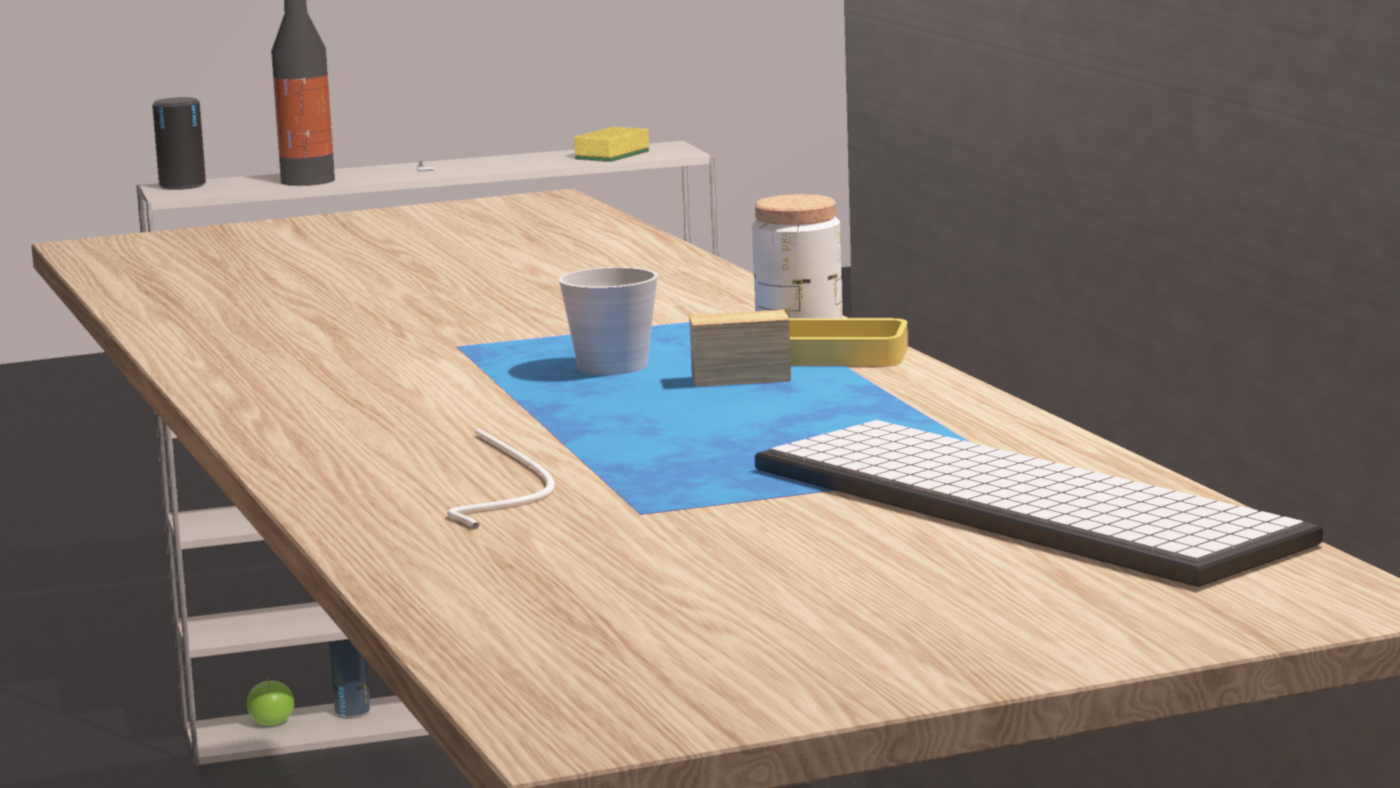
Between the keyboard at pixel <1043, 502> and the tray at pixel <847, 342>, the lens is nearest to the keyboard.
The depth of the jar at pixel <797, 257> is 262 centimetres.
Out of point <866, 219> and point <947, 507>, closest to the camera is point <947, 507>.
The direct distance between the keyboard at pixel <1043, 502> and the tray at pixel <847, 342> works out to 51 centimetres.
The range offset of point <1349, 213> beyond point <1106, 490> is 49 centimetres.
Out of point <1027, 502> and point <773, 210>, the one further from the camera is point <773, 210>.
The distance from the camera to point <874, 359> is 254 centimetres.
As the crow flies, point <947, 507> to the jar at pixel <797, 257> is 59 centimetres.
